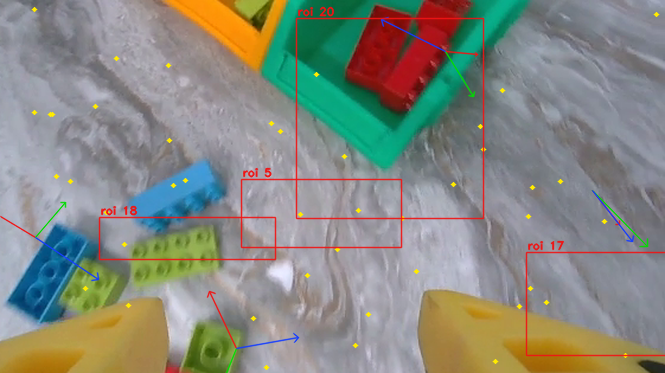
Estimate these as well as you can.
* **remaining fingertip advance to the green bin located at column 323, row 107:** 24 cm.
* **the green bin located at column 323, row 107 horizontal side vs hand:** Right.
